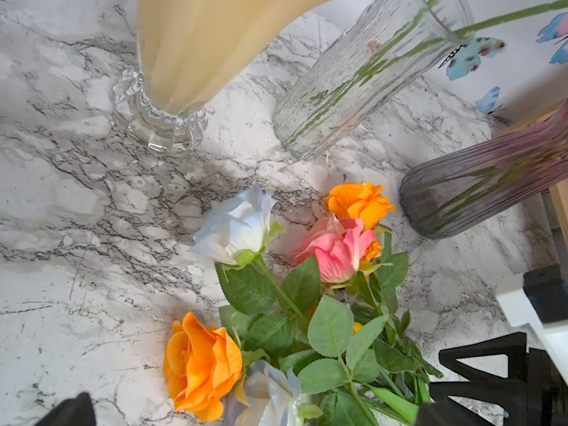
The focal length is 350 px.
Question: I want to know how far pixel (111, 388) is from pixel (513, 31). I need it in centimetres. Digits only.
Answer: 73.3

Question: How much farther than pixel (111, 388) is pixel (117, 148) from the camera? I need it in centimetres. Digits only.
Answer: 5.3

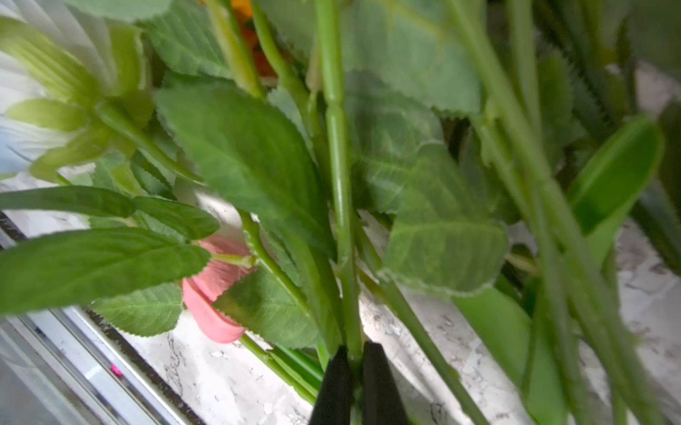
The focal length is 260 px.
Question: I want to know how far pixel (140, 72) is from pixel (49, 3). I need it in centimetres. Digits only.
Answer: 2.6

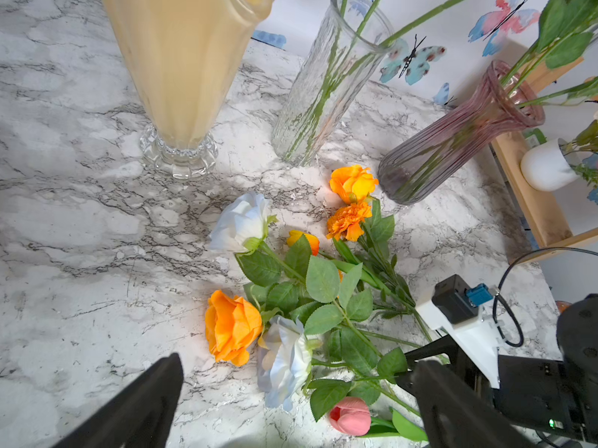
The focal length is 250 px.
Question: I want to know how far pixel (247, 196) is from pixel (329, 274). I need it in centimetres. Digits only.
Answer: 11.9

